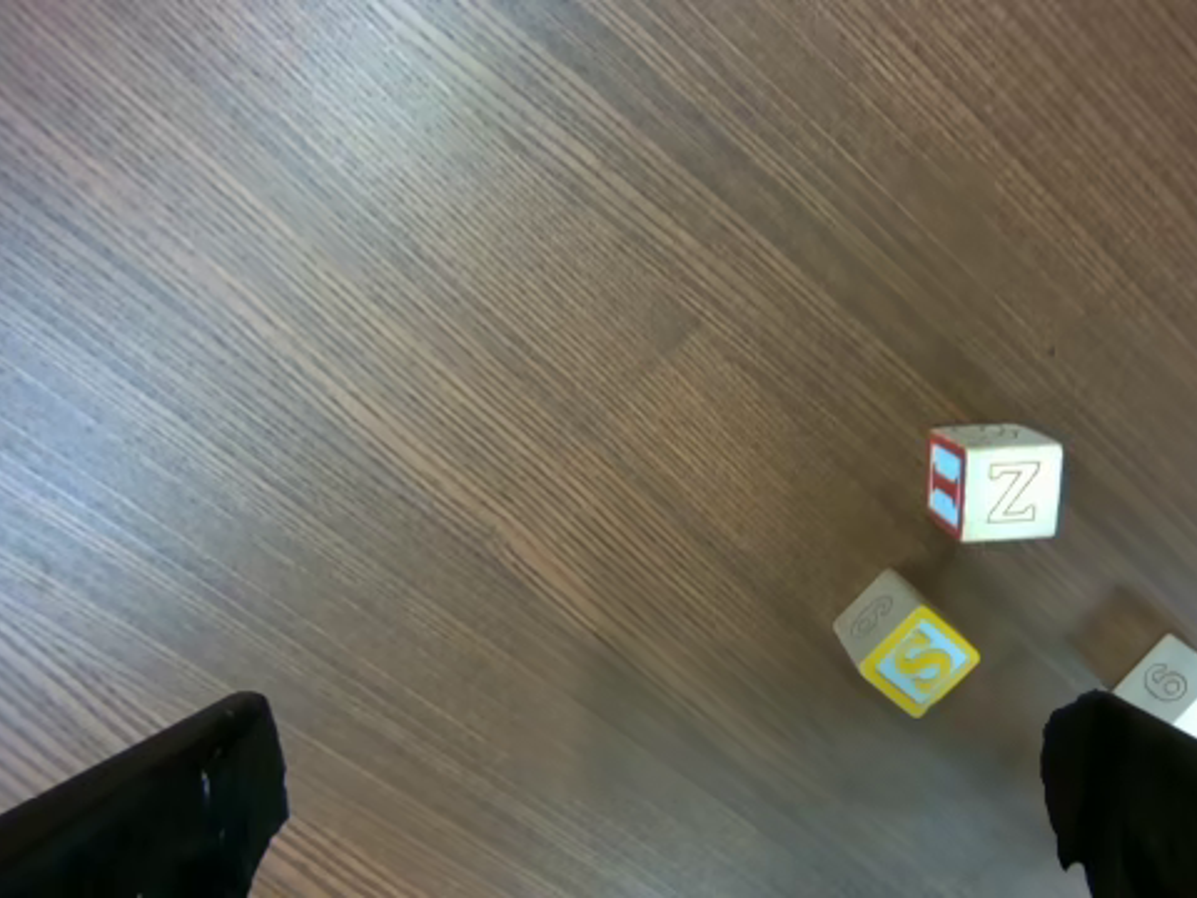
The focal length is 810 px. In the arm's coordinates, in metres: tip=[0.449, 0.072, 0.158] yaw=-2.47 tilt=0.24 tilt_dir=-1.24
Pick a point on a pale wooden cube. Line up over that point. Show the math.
Pale wooden cube: pixel (1178, 684)
Going straight down, the gripper lands at: (634, 437)
Offset right in the image ~ 0.186 m
Offset up in the image ~ -0.085 m
Image right, in the arm's axes = (cos(yaw), sin(yaw)) = (cos(-2.47), sin(-2.47)) = (-0.783, -0.622)
Image up, in the arm's axes = (-sin(yaw), cos(yaw)) = (0.622, -0.783)
Move = offset right * image right + offset up * image up = 0.186 * (-0.783, -0.622) + (-0.085) * (0.622, -0.783) = (-0.199, -0.049) m
Goal = tip + move = (0.449, 0.072) + (-0.199, -0.049) = (0.250, 0.023) m
Length of the move = sqrt((-0.199)**2 + (-0.049)**2) = 0.205 m
Already lined up (within 0.02 m)? 0.205 >= 0.02, so no
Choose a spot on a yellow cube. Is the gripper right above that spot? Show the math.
Yellow cube: pixel (911, 652)
Going straight down, the gripper lands at: (634, 437)
Offset right in the image ~ 0.086 m
Offset up in the image ~ -0.064 m
Image right, in the arm's axes = (cos(yaw), sin(yaw)) = (cos(-2.47), sin(-2.47)) = (-0.783, -0.622)
Image up, in the arm's axes = (-sin(yaw), cos(yaw)) = (0.622, -0.783)
Move = offset right * image right + offset up * image up = 0.086 * (-0.783, -0.622) + (-0.064) * (0.622, -0.783) = (-0.107, -0.003) m
Goal = tip + move = (0.449, 0.072) + (-0.107, -0.003) = (0.342, 0.069) m
Length of the move = sqrt((-0.107)**2 + (-0.003)**2) = 0.107 m
Lined up (within 0.02 m)? 0.107 >= 0.02, so no
